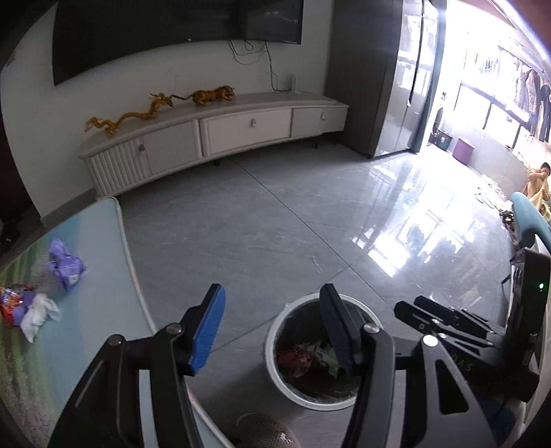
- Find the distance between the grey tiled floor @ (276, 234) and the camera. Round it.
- 90 centimetres
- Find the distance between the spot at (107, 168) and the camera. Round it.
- 75 centimetres
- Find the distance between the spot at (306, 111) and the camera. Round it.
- 124 centimetres
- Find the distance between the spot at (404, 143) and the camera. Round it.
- 168 centimetres
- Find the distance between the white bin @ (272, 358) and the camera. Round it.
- 33 centimetres
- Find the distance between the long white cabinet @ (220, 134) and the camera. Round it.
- 105 centimetres
